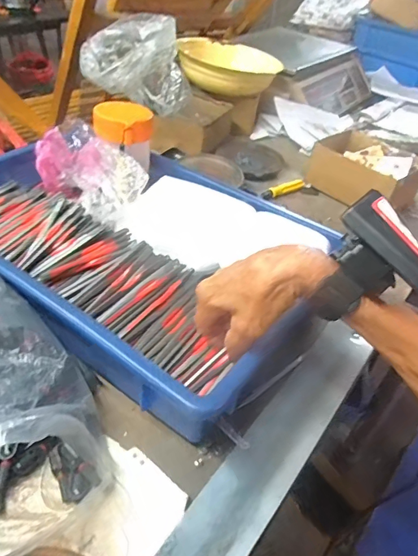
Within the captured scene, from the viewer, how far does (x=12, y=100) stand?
1198mm

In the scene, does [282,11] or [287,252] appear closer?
[287,252]

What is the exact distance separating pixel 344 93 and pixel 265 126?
29.0 centimetres

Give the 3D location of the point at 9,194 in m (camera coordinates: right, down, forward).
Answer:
(-0.241, -0.101, 0.527)

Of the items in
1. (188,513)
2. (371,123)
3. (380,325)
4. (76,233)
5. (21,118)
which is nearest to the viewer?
(380,325)

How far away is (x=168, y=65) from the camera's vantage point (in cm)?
68.4

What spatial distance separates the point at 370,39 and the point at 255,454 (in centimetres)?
122.7

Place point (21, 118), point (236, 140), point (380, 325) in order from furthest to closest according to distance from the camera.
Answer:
point (21, 118) > point (236, 140) > point (380, 325)

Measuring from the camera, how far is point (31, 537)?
0.300m

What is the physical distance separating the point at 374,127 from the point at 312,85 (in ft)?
0.517

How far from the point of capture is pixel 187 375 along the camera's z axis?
0.375 meters

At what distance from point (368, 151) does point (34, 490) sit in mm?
660

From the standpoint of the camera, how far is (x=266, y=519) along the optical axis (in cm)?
32.3

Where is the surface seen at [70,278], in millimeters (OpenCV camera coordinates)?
(-136, 1, 427)

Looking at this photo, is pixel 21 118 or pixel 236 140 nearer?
pixel 236 140

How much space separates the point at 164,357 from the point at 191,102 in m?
0.549

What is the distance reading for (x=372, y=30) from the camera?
1.176m

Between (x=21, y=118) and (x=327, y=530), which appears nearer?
(x=327, y=530)

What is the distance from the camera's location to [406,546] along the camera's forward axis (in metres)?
0.807

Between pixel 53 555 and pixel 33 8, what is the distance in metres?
2.038

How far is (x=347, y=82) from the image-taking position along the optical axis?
1.017 m

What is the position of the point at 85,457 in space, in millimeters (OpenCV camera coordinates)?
(-93, 134, 326)

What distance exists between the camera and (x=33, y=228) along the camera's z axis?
46.3cm
